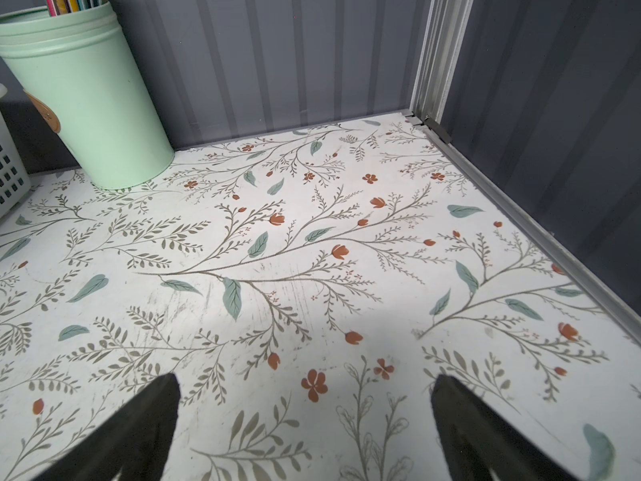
Q: The surface at (185,362) — depth?
(1) 187 mm
(2) 97 mm
A: 1
Q: Given the surface at (260,62) and the surface at (485,410), return the one closer to the camera.
(1) the surface at (260,62)
(2) the surface at (485,410)
A: 2
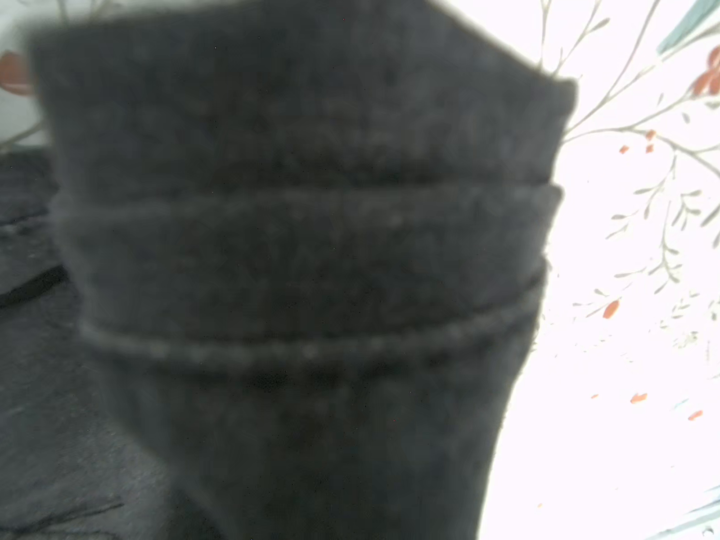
Q: The surface at (35,342) — depth?
(1) 84 mm
(2) 50 mm
(3) 30 mm
A: 1
Q: Given the surface at (632,209) and the surface at (546,425), return the one closer to the camera.
(1) the surface at (546,425)
(2) the surface at (632,209)
A: 2
